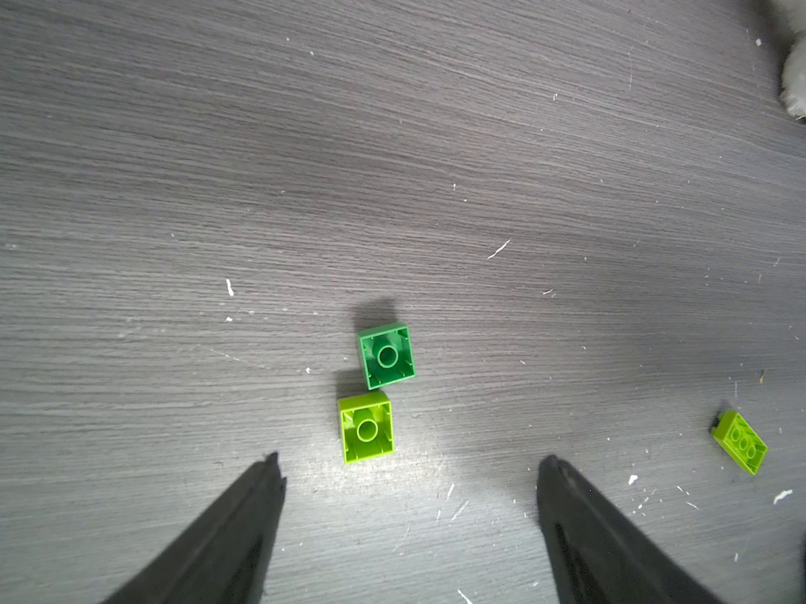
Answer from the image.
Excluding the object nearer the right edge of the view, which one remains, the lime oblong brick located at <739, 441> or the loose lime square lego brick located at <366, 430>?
the loose lime square lego brick
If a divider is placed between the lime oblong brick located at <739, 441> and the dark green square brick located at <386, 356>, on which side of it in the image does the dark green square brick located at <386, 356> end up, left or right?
left
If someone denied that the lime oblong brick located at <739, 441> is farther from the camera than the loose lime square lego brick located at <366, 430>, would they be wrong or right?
wrong
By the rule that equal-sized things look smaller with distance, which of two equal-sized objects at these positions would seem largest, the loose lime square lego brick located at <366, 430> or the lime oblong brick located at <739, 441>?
the loose lime square lego brick
